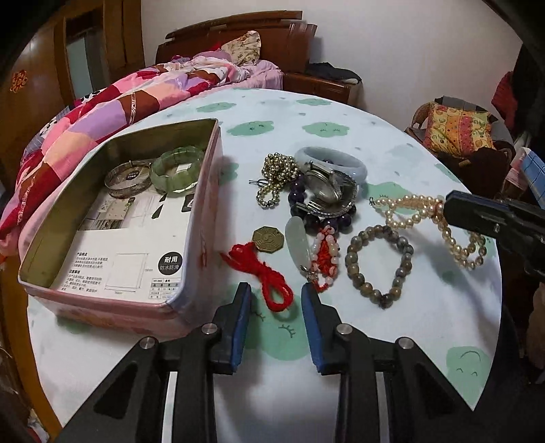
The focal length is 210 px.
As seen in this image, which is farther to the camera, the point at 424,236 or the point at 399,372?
the point at 424,236

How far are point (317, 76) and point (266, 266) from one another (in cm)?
166.9

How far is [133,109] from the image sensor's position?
620mm

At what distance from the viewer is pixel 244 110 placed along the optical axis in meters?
0.303

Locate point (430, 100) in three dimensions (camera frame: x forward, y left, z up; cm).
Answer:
(108.6, -128.2, 110.4)

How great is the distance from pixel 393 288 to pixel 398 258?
0.100ft

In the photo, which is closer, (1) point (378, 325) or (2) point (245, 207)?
(1) point (378, 325)

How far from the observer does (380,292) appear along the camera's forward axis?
0.409 ft

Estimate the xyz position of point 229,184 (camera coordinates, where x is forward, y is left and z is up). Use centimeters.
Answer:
(19.1, 4.2, 4.8)

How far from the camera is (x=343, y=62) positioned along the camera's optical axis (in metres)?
1.242

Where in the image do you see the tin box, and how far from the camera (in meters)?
[201, 218], 0.112 meters

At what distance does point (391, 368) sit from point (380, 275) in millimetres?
83

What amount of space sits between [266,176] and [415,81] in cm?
184.7

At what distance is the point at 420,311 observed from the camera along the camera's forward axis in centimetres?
11.1

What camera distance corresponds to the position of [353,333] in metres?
0.074

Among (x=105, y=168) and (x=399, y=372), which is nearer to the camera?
(x=399, y=372)

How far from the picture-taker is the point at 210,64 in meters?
1.002

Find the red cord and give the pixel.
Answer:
(269,276)

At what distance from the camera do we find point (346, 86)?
3.717ft
